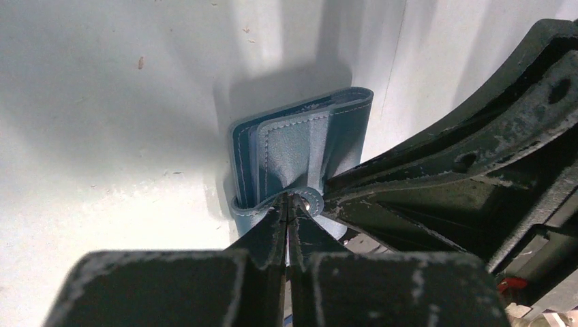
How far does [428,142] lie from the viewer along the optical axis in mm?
130

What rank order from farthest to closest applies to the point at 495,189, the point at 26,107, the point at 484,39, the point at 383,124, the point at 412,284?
the point at 484,39, the point at 383,124, the point at 495,189, the point at 26,107, the point at 412,284

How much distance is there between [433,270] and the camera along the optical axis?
0.107ft

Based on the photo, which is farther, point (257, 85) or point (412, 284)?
point (257, 85)

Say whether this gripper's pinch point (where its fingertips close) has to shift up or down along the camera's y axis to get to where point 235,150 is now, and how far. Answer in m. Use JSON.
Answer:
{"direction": "up", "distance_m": 0.025}

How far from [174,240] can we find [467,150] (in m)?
0.132

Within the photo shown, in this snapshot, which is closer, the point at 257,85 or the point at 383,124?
the point at 257,85

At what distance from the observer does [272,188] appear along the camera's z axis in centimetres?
14.1

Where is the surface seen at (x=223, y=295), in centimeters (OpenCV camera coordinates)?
(-0.7, 1.4, 3.1)

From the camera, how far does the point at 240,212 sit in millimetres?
145

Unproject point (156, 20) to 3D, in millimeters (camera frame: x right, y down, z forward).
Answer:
(-43, -45, 92)

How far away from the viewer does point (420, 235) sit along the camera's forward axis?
5.29 inches

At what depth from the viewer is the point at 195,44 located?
0.335ft

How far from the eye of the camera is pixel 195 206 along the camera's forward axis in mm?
138

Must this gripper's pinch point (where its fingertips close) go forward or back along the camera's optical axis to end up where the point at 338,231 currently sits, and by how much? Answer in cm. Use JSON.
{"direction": "forward", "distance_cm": 6.3}

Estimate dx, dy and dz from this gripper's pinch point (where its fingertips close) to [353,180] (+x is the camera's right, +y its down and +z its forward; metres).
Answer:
(0.034, -0.011, 0.003)

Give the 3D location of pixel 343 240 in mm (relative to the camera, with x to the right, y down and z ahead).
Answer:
(44, 65, 246)

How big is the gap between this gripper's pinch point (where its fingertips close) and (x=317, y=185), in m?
0.020

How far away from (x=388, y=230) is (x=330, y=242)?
0.070 metres

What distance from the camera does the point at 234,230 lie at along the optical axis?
16.3 cm

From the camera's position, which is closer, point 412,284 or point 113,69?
point 412,284

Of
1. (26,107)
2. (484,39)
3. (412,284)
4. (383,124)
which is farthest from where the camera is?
(484,39)

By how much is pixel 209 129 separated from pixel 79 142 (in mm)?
45

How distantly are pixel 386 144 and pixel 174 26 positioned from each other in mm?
165

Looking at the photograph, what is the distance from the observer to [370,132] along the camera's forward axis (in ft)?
0.639

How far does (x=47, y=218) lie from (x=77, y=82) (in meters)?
0.051
